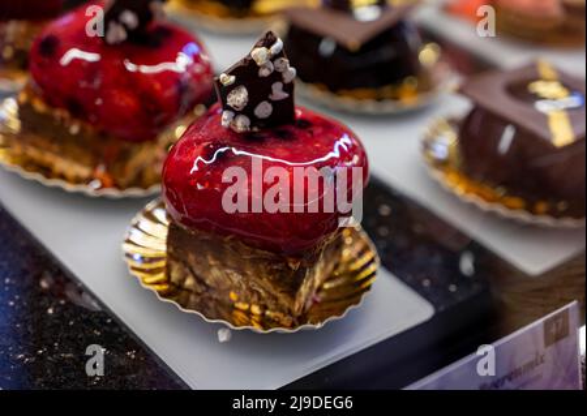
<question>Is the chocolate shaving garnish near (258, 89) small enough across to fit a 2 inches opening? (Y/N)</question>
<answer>Y</answer>
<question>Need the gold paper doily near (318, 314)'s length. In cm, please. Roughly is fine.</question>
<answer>9 centimetres</answer>
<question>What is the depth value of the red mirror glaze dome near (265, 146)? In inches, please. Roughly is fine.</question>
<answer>19 inches</answer>
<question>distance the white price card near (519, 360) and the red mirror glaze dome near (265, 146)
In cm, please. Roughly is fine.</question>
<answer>11 centimetres</answer>
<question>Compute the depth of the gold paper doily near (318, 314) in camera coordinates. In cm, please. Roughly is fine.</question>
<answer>51 centimetres</answer>
